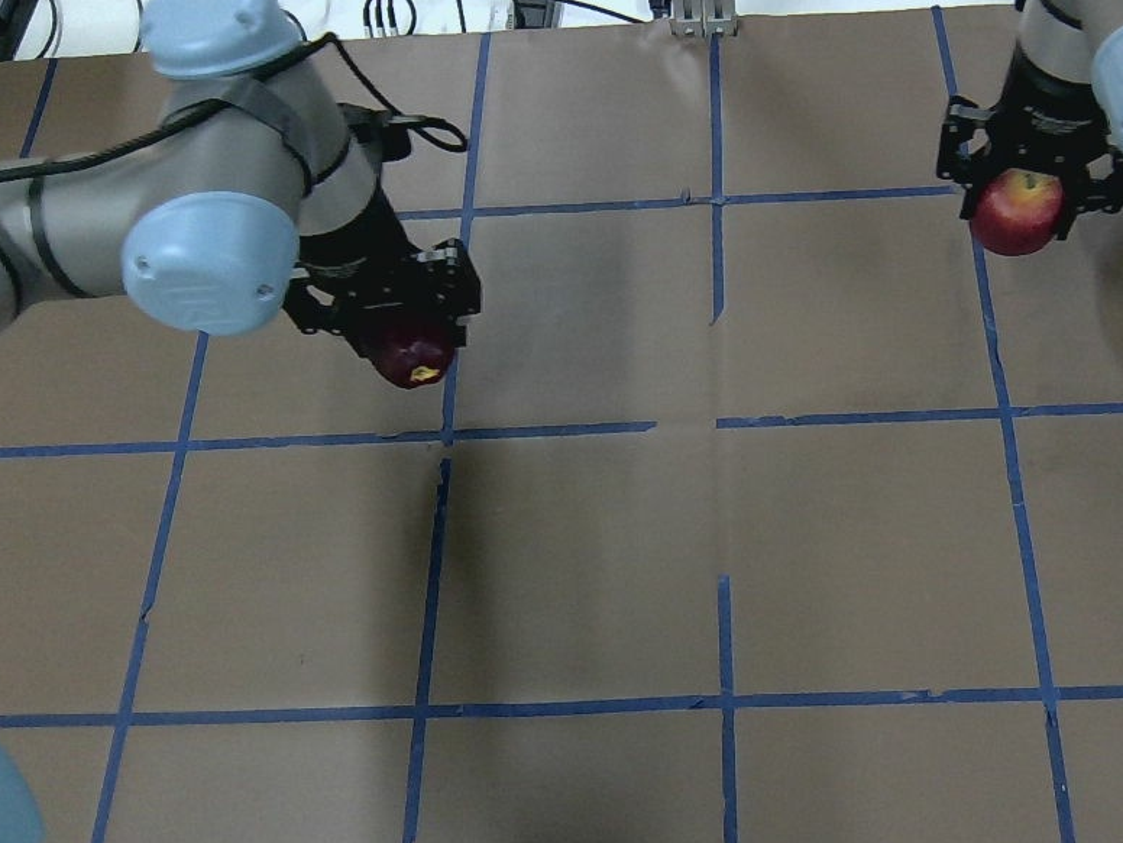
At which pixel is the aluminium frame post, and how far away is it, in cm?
(704, 5), 103.0 cm
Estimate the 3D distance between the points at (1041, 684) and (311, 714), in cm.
57.0
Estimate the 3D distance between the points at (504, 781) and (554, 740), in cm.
4.8
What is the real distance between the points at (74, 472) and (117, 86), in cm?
45.9
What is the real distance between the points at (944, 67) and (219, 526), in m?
0.82
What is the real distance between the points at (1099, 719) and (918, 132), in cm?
57.2
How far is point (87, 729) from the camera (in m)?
0.80
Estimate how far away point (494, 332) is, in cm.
93.6
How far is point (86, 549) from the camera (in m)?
0.87
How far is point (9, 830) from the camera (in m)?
0.26
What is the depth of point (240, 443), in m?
0.90
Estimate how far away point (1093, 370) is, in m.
0.89
